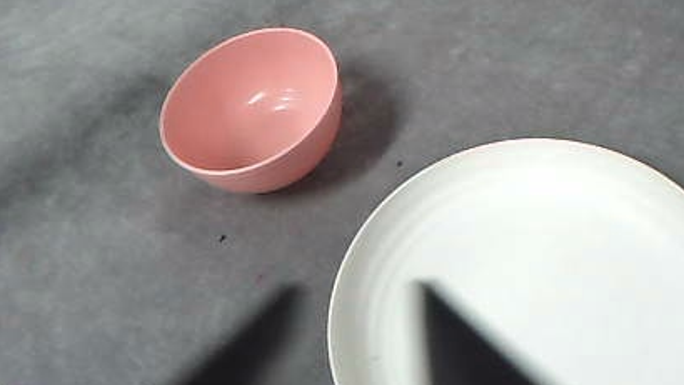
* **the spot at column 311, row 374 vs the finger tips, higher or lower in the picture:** Lower.
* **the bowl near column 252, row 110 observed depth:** 0.530 m.
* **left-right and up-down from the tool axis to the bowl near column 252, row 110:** 0.072 m to the left, then 0.110 m down.
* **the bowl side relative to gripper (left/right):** Left.
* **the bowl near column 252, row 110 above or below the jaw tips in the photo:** Above.
